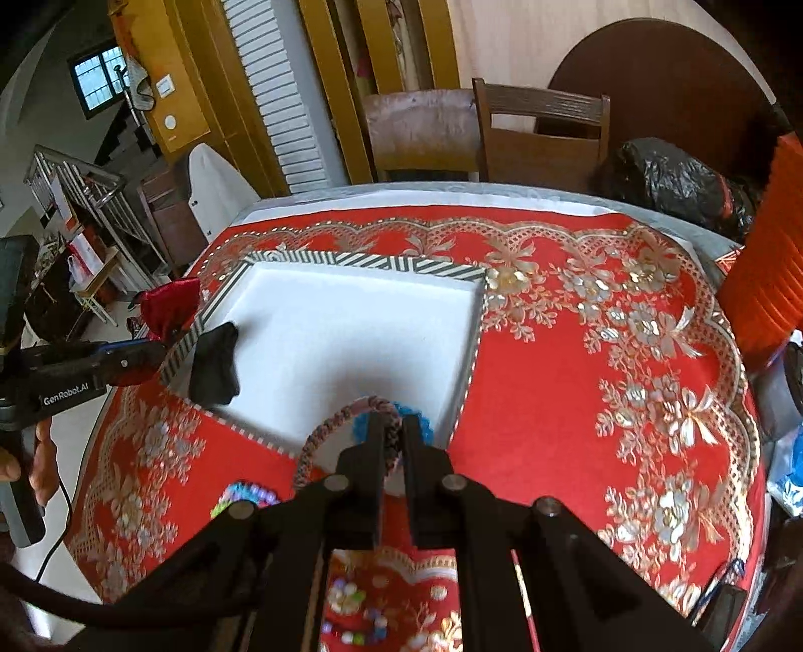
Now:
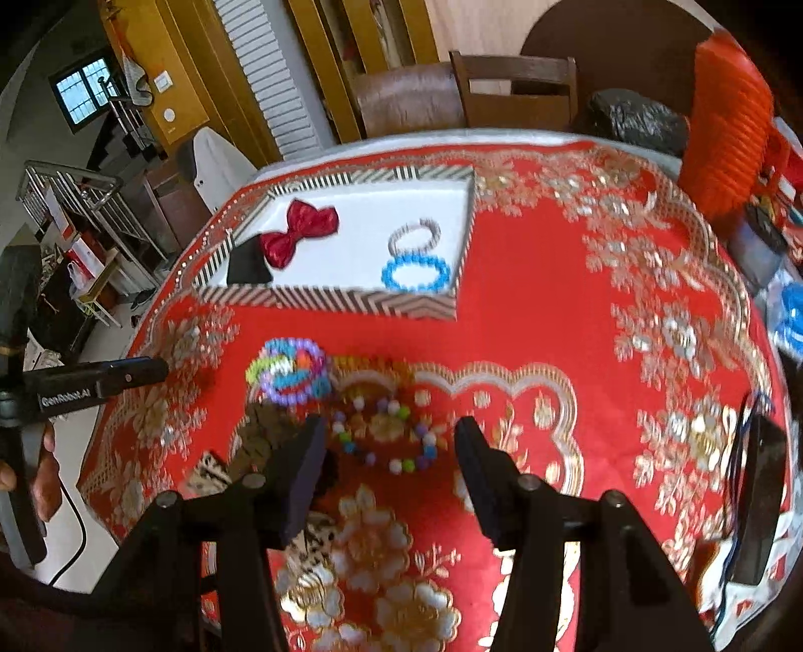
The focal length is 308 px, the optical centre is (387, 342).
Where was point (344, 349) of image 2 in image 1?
hidden
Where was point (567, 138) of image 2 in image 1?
[599, 206]
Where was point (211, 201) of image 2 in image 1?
[204, 223]
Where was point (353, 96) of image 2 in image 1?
[362, 116]
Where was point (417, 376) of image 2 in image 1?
[378, 560]
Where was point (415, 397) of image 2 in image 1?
[373, 580]
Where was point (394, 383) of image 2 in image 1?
[354, 567]
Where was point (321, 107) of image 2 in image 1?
[329, 124]
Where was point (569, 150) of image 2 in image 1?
[601, 226]
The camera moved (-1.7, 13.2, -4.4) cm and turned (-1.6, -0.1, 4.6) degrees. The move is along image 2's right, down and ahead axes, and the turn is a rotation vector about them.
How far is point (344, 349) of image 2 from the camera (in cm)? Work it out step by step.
Match in image 1: hidden, so can't triangulate
Estimated depth ≈ 26.8 cm
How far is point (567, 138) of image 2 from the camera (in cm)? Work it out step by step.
Match in image 1: (599, 206)
Lens distortion: too large to triangulate
Estimated depth ≈ 42.6 cm
